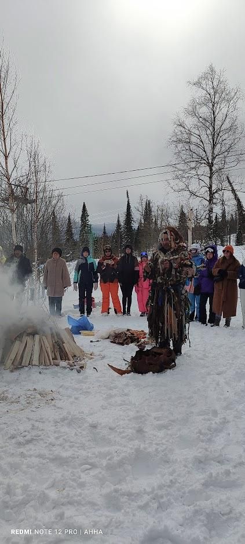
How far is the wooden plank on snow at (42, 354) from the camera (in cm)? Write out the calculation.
Endpoints: (41, 342), (41, 366)
True size ≈ 33.6 cm
Size in pixels = 366 - 342 = 24 px
Focal length ≈ 320 px
Depth = focal length × true size / size in pixels = 320 × 33.6 / 24 = 448.0 cm
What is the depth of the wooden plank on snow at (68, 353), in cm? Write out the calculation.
Endpoints: (65, 343), (70, 361)
True size ≈ 27.7 cm
Size in pixels = √((70 - 65)² + (361 - 343)²) = 19 px
Depth = focal length × true size / size in pixels = 320 × 27.7 / 19 = 466.5 cm
